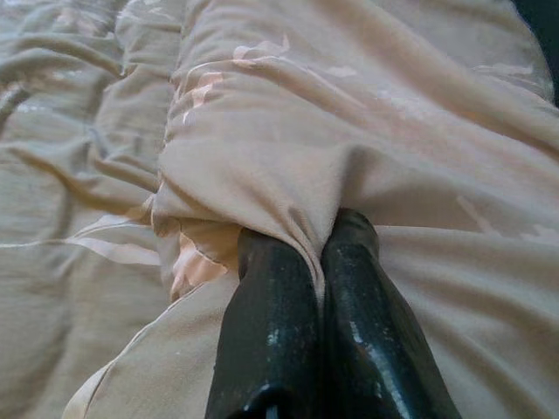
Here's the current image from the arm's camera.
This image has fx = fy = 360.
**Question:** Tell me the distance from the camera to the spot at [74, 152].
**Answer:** 33.0 centimeters

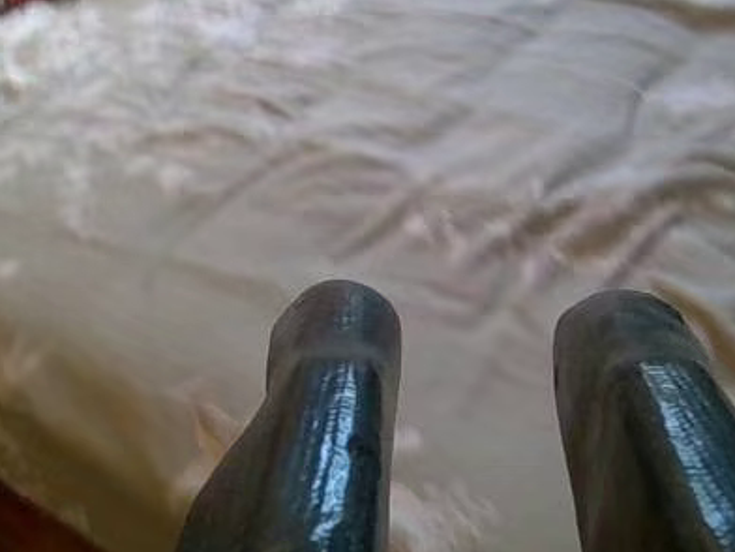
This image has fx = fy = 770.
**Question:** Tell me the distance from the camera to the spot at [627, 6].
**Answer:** 72.2 centimeters

